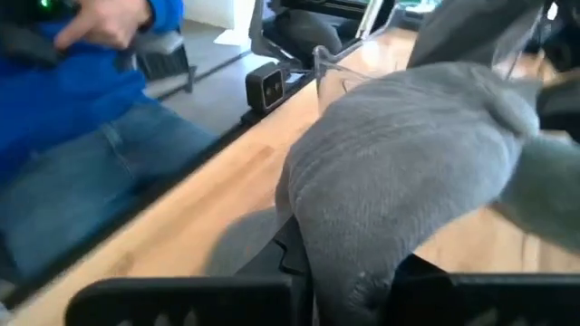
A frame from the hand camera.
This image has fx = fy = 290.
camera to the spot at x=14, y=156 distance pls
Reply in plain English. In camera coordinates, the spot at x=14, y=156 has a depth of 51.0 cm.
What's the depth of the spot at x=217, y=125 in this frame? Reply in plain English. Looking through the camera, the spot at x=217, y=125 is about 177.8 cm away.
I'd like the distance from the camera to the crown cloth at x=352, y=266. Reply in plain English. The distance between the lens and the crown cloth at x=352, y=266 is 6.6 cm.
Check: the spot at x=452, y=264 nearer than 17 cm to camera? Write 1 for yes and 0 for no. 0
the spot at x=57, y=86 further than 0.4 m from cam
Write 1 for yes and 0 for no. 1
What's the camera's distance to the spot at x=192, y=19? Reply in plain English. From the viewpoint of this photo, the spot at x=192, y=19 is 327.1 cm away.
